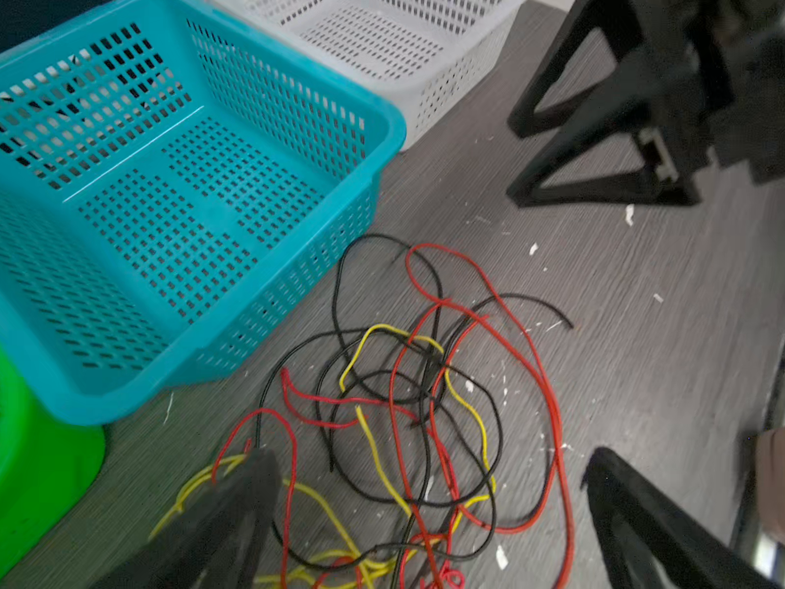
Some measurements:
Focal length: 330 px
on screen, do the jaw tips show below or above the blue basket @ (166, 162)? below
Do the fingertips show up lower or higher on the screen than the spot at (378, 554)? higher
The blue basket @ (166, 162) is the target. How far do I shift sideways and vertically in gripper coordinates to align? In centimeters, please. 28.9 cm to the left and 3.5 cm up
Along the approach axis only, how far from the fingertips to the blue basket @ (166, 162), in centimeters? roughly 32.2 cm
